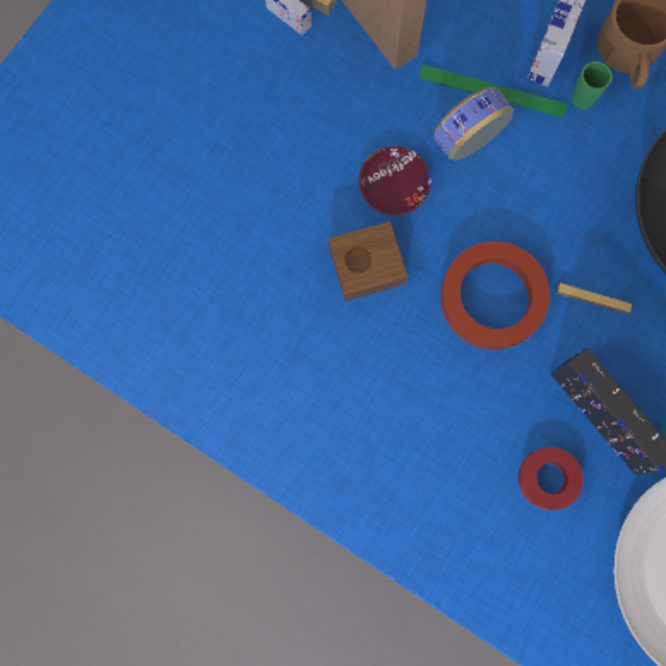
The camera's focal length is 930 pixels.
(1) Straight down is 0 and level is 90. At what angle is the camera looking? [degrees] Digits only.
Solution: 10
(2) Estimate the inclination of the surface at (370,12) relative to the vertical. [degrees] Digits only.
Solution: 0
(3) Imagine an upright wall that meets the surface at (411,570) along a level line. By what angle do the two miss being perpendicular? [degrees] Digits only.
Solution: 0
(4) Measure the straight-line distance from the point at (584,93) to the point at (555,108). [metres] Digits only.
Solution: 0.043
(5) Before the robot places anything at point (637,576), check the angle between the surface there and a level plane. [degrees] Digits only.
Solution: 21
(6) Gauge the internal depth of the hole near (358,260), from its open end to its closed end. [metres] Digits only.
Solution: 0.012
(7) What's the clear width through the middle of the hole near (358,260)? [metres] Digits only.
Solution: 0.028
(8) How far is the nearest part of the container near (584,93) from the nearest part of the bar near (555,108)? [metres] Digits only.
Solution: 0.008
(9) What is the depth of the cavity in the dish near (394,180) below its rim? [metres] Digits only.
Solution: 0.010
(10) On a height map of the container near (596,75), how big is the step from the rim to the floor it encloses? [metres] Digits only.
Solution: 0.052
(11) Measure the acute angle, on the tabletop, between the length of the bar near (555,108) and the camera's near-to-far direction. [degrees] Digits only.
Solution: 71
